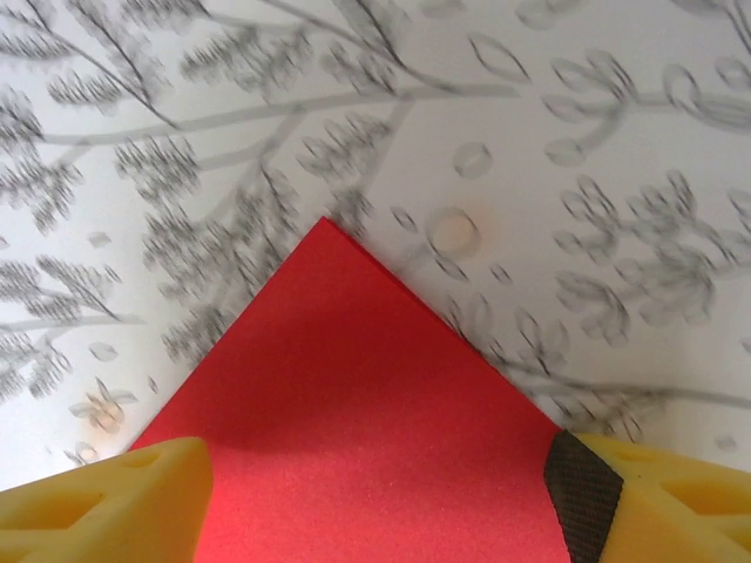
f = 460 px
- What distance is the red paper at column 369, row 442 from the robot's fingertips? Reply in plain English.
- The distance separating the red paper at column 369, row 442 from the fingertips is 0.5 cm.
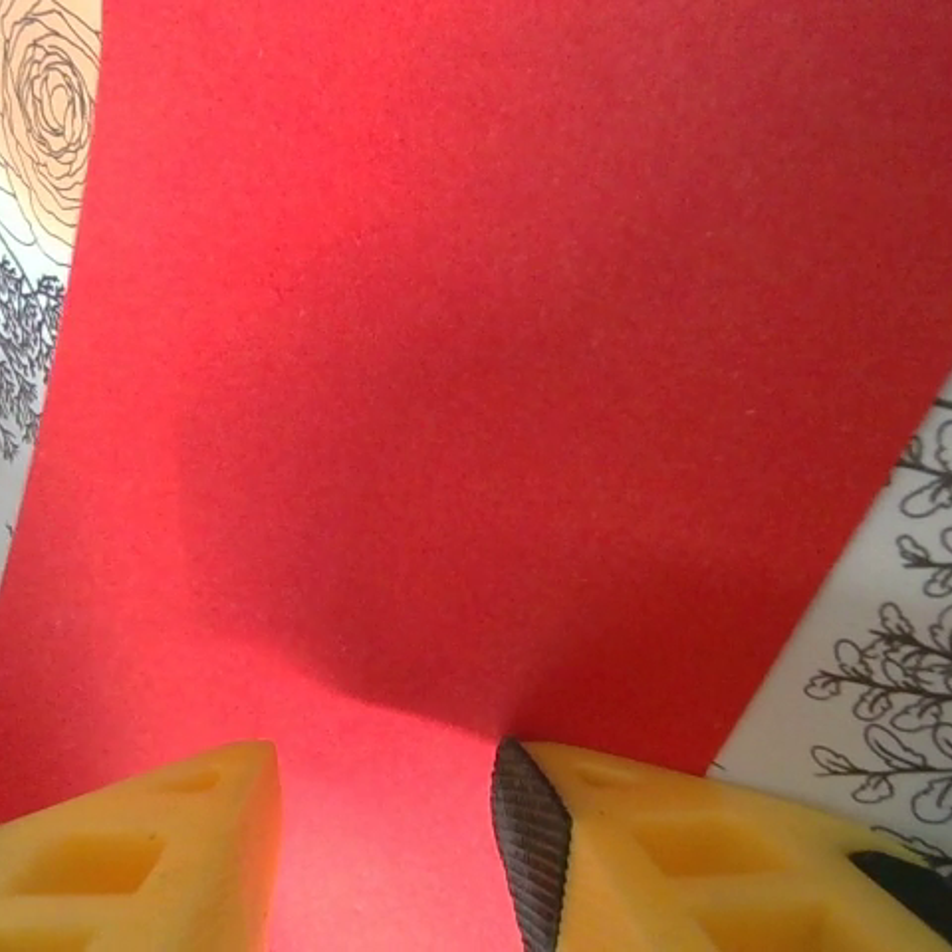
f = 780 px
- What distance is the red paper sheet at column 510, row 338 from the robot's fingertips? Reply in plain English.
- The distance separating the red paper sheet at column 510, row 338 from the fingertips is 5.3 cm.
